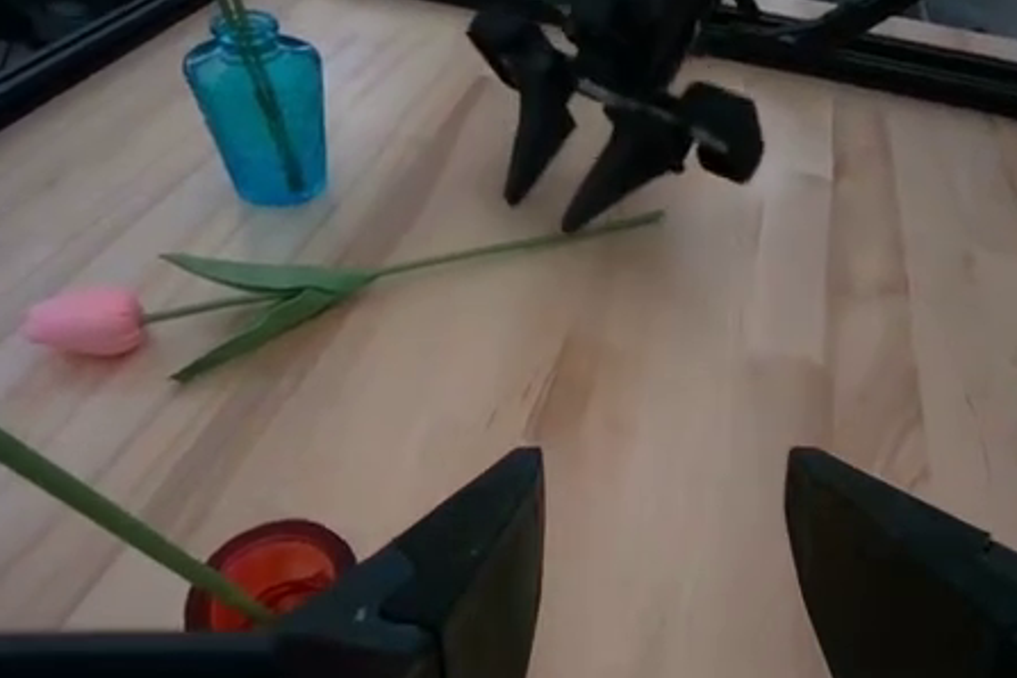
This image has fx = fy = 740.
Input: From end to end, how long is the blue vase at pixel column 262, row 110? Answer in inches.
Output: 4.1 in.
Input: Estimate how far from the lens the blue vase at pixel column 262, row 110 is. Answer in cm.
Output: 39.6 cm.
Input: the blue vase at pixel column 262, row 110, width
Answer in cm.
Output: 6.1 cm.
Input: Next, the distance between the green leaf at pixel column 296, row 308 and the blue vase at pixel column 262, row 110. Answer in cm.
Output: 11.6 cm.
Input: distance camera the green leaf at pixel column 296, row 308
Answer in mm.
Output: 371 mm.
